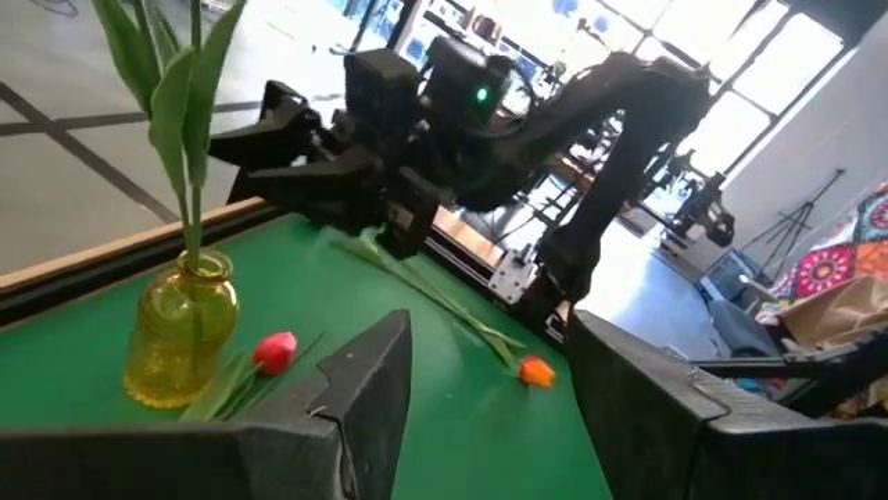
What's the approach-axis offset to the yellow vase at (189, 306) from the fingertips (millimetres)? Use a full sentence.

Only counting the approach direction, the yellow vase at (189, 306) is forward of the fingertip plane by 175 mm.

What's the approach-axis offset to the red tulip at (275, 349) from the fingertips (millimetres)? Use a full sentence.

Only counting the approach direction, the red tulip at (275, 349) is forward of the fingertip plane by 252 mm.

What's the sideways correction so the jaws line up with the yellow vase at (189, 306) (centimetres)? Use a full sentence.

Centering the tool tip on the yellow vase at (189, 306) calls for a sideways translation of 18.6 cm to the left.

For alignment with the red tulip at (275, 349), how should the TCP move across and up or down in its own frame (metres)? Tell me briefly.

It's 0.166 m to the left and 0.162 m down.

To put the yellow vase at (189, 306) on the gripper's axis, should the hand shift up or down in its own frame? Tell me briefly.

It's down.

